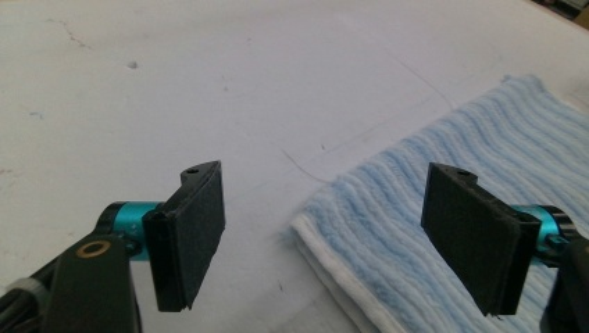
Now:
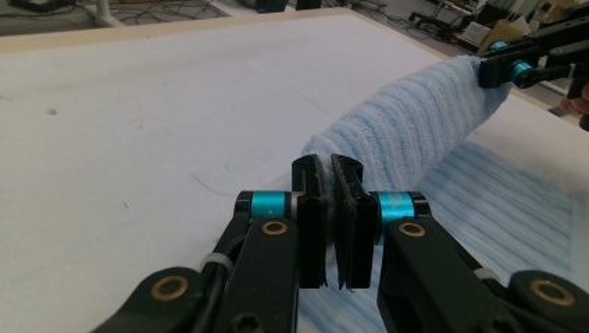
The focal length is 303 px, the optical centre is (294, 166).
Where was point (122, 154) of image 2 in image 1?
[208, 121]
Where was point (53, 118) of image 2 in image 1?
[135, 73]
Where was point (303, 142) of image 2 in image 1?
[410, 123]
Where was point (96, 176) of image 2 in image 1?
[181, 146]
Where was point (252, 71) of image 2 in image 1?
[342, 28]
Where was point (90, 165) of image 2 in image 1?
[175, 132]
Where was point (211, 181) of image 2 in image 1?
[307, 162]
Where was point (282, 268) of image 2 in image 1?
on the gripper
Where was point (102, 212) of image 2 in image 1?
hidden
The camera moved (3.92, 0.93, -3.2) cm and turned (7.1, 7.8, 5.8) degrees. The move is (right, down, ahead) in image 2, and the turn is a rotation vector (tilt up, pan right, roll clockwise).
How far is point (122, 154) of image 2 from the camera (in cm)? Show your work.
Same point in image 1: (208, 121)
Lens distortion: small
Without the rotation = (208, 121) rotated by (-7.1, -7.8, -5.8) degrees = (160, 169)
Shift in x = 160 - 122 = 38 px
Pixels from centre = 160 - 294 = -134 px
Depth = (focal length * move right - pixels from centre * move ahead) / shift = (303 * 3.92 - (-134) * (-3.2)) / 38 = (1187.76 - 428.8) / 38 = 758.96 / 38 = 20.0 cm
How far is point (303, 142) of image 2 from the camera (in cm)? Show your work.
Same point in image 1: (410, 123)
Lens distortion: small
Without the rotation = (410, 123) rotated by (-7.1, -7.8, -5.8) degrees = (361, 153)
Shift in x = 361 - 303 = 58 px
Pixels from centre = 361 - 294 = 67 px
Depth = (focal length * move right - pixels from centre * move ahead) / shift = (303 * 3.92 - 67 * (-3.2)) / 58 = (1187.76 - (-214.4)) / 58 = 1402.16 / 58 = 24.2 cm
